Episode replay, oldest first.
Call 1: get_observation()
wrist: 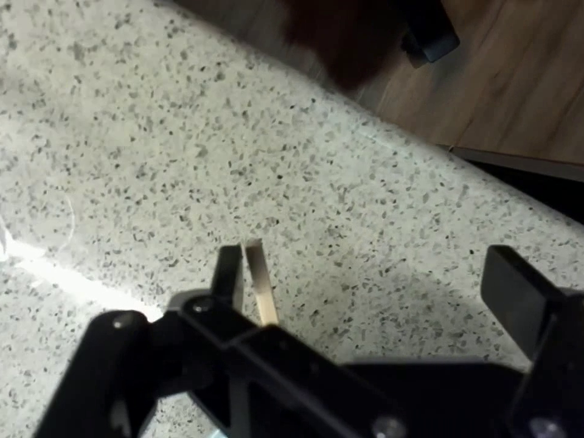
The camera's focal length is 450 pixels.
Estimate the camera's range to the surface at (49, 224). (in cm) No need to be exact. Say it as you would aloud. Twenty-five centimetres
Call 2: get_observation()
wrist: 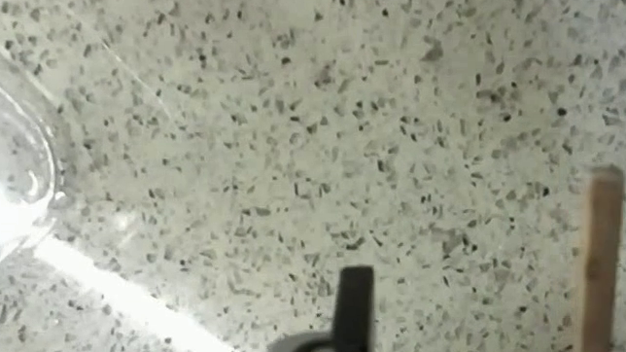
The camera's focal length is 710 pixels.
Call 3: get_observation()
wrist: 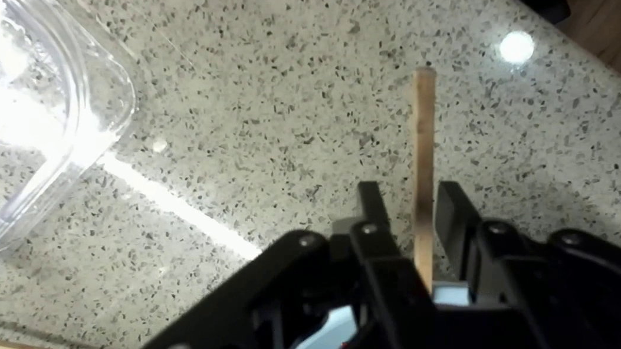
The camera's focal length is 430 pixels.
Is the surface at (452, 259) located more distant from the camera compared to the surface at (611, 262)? Yes
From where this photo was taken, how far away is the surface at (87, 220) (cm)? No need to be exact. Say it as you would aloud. Twenty-eight centimetres
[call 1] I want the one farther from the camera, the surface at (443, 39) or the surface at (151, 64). The surface at (443, 39)
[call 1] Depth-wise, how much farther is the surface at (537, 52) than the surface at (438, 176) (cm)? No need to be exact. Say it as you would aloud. Eighty-seven centimetres
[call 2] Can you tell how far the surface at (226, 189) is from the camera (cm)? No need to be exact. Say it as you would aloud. Twenty-five centimetres
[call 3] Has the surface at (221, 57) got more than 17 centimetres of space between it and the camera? Yes
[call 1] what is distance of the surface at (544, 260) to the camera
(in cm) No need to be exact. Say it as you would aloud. Twenty-eight centimetres
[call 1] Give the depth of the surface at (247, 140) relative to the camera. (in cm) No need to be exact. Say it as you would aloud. Twenty-five centimetres
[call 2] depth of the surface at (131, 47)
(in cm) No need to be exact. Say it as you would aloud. Twenty-five centimetres
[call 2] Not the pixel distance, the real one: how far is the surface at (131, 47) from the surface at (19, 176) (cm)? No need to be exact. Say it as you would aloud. Six centimetres
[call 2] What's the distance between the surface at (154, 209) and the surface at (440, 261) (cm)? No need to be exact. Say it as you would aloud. Ten centimetres
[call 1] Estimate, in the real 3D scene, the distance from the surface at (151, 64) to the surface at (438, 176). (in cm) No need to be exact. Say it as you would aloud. Seventeen centimetres
